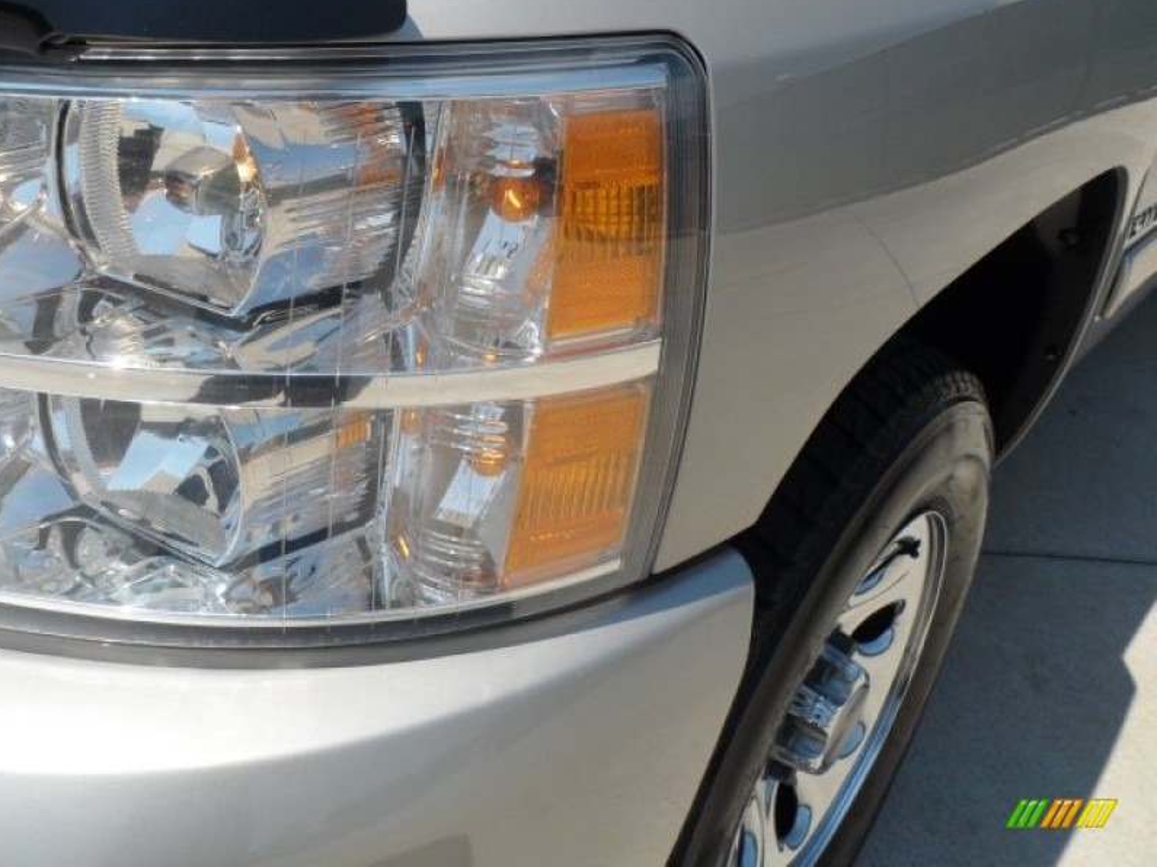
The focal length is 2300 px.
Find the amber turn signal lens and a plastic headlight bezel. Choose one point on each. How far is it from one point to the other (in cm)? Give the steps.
Amber turn signal lens: at (610, 226), depth ≈ 112.9 cm
Plastic headlight bezel: at (243, 82), depth ≈ 108.2 cm
Difference in the image plane ≈ 18.9 cm
Depth difference = 112.9 − 108.2 = 4.7 cm
Distance = √(difference in the image plane² + depth difference²) = √(18.9² + 4.7²) = 19.5 cm
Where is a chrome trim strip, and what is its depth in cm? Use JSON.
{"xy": [262, 383], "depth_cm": 110.9}
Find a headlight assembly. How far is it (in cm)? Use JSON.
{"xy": [267, 330], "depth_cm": 110.7}
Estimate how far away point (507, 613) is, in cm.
115.7
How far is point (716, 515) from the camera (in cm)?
123.7
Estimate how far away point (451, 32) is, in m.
1.10
